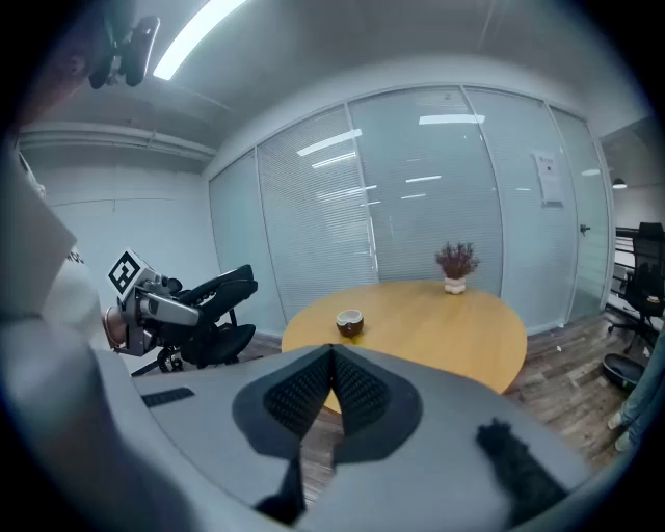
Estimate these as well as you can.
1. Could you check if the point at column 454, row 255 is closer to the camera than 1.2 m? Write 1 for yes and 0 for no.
1
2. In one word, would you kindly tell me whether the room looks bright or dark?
Bright
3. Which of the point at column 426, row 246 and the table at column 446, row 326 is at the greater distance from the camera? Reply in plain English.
The more distant is the point at column 426, row 246.
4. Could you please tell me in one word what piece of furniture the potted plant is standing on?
Table
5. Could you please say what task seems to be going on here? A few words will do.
Reaching toward a tabletop with a gripper
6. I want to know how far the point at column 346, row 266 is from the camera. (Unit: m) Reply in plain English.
I'd say 1.301 m.
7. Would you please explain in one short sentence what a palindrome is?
A palindrome is a word or phrase that reads the same forwards and backwards.
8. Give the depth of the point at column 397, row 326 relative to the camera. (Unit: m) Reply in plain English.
0.509 m or so.
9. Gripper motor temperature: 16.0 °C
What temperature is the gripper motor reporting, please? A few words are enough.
16.0 °C
